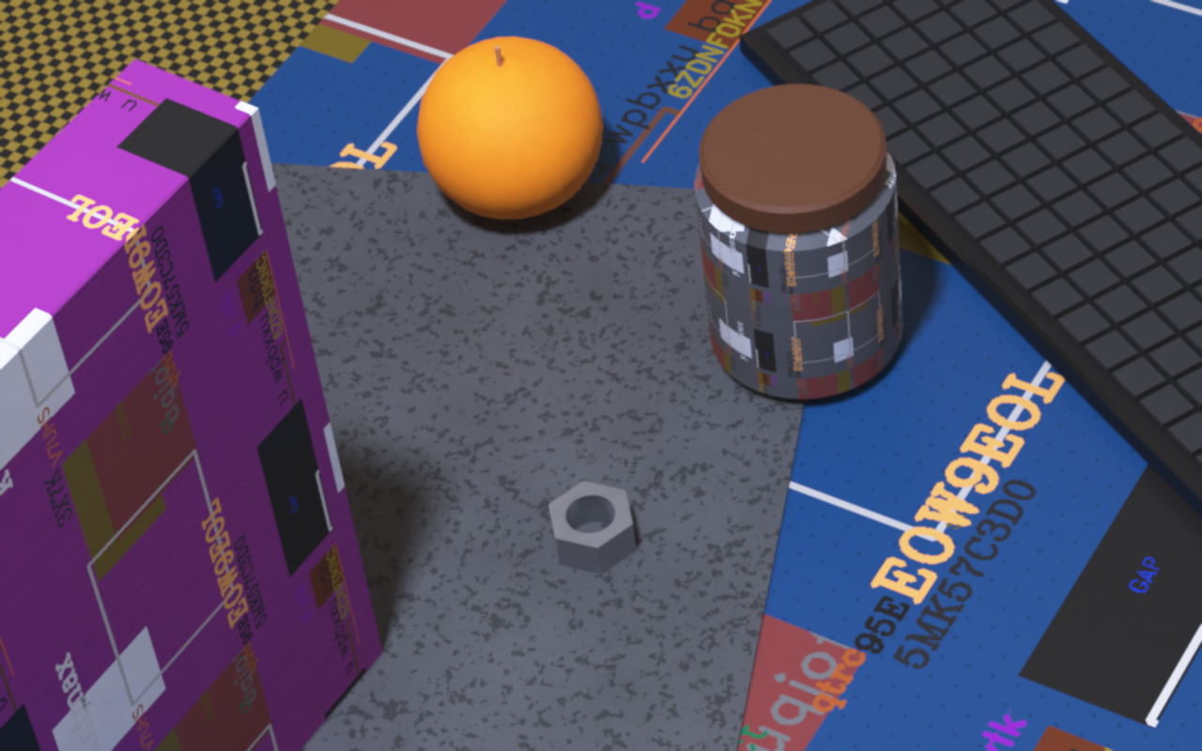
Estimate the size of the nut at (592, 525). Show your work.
Actual span ~ 4.0 cm
Edge pixels: (584, 481), (601, 574)
Span in pixels = sqrt((601 - 584)**2 + (574 - 481)**2) = 95 px
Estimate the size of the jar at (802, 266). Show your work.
Actual span ~ 13.3 cm
Edge pixels: (787, 84), (813, 397)
Span in pixels = sqrt((813 - 787)**2 + (397 - 84)**2) = 314 px
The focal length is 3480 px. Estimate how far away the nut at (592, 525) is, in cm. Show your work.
Depth = focal length * actual span / span in pixels = 3480 * 4.0 / 95 = 146.5 cm
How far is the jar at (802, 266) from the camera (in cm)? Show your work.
Depth = focal length * actual span / span in pixels = 3480 * 13.3 / 314 = 147.4 cm
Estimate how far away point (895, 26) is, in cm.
160.3
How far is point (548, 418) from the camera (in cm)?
147.8
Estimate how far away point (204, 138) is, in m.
1.172
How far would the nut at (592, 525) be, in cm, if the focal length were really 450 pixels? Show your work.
Depth = focal length * actual span / span in pixels = 450 * 4.0 / 95 = 18.9 cm
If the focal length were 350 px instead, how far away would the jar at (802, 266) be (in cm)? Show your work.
Depth = focal length * actual span / span in pixels = 350 * 13.3 / 314 = 14.8 cm
